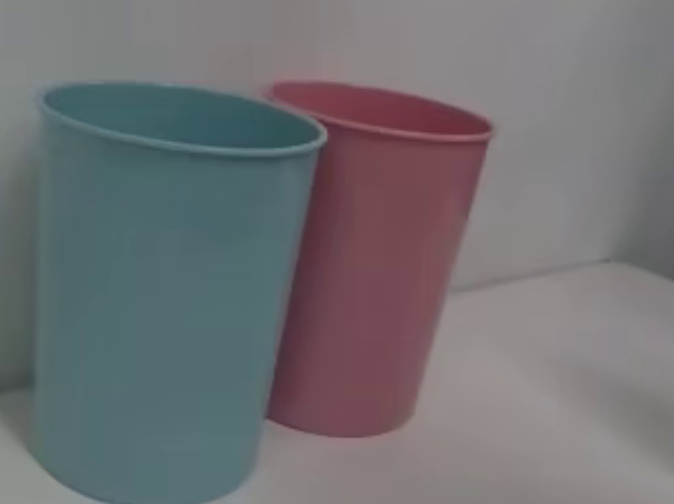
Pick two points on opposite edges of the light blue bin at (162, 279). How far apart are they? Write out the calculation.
True size ~ 13.7 cm
Opposite edges: (38, 293), (286, 298)
Size in pixels = sqrt((286 - 38)**2 + (298 - 293)**2) = 248 px
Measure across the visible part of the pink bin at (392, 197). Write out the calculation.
True size ~ 25.3 cm
Opposite edges: (380, 89), (380, 432)
Size in pixels = 432 - 89 = 343 px
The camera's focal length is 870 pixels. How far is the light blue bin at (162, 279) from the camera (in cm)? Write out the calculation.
Distance from the camera = focal length * true size / size in pixels = 870 * 13.7 / 248 = 48.1 cm
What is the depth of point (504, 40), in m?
0.785
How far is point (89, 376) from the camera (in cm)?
47.8
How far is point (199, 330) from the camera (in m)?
0.460
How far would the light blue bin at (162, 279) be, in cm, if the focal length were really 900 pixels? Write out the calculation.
Distance from the camera = focal length * true size / size in pixels = 900 * 13.7 / 248 = 49.7 cm
